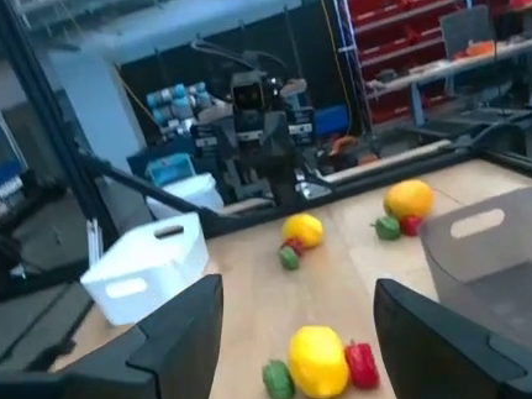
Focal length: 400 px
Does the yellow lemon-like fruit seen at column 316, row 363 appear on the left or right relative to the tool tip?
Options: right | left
right
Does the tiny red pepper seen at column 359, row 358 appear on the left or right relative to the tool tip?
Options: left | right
right
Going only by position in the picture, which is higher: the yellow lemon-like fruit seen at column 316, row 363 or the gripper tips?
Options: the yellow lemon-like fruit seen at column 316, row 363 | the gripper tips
the gripper tips
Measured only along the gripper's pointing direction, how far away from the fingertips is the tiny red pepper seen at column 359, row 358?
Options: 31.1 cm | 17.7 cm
17.7 cm
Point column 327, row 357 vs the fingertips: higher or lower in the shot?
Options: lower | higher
lower
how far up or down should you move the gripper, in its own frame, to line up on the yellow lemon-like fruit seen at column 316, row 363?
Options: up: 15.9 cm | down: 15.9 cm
down: 15.9 cm
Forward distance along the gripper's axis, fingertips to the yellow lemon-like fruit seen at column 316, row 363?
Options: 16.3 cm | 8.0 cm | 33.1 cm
16.3 cm
